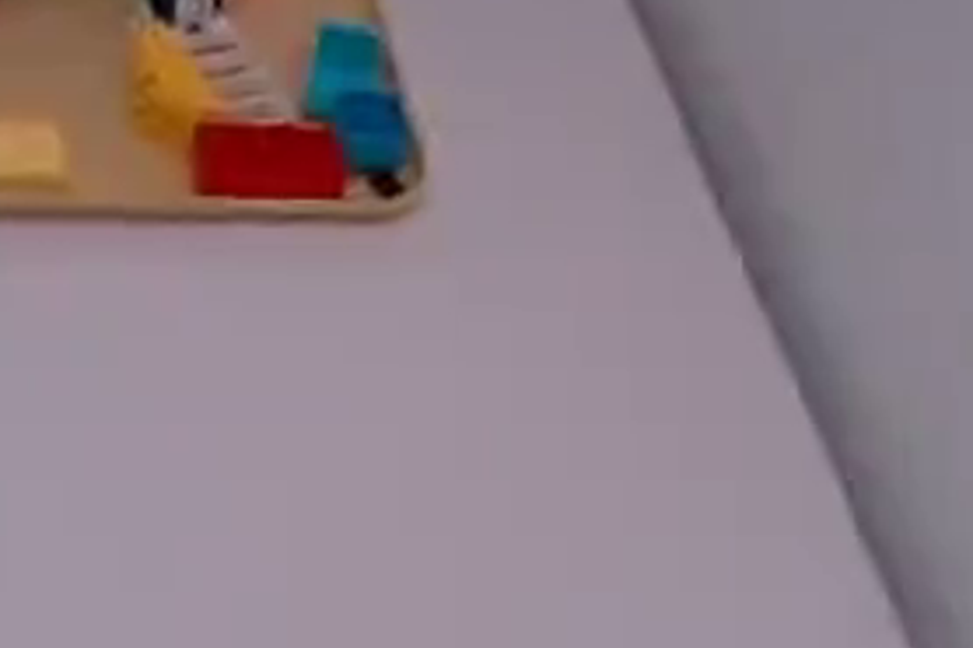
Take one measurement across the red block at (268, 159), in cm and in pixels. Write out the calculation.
Actual span ~ 6.7 cm
Opposite edges: (194, 159), (344, 159)
Apparent span = 344 - 194 = 150 px
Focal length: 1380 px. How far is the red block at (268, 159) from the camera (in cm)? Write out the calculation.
Depth = focal length * actual span / apparent span = 1380 * 6.7 / 150 = 61.6 cm
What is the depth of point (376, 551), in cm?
52.1
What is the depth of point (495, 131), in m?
0.684
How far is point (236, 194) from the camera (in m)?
0.602
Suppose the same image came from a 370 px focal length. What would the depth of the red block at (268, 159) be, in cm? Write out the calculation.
Depth = focal length * actual span / apparent span = 370 * 6.7 / 150 = 16.5 cm
